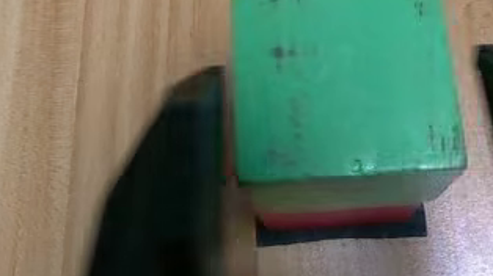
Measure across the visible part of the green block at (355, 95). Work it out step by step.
Actual span ≈ 4.3 cm
Opposite edges: (233, 107), (458, 86)
Span in the image = √((458 − 233)² + (107 − 86)²) = 226 px
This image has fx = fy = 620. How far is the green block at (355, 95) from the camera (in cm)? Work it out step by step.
Depth = focal length × actual span ÷ span in the image = 620 × 4.3 ÷ 226 = 11.8 cm
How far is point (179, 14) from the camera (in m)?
0.21
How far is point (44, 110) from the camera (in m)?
0.20
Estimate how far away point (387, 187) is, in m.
0.13
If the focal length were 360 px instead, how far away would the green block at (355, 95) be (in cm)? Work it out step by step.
Depth = focal length × actual span ÷ span in the image = 360 × 4.3 ÷ 226 = 6.8 cm
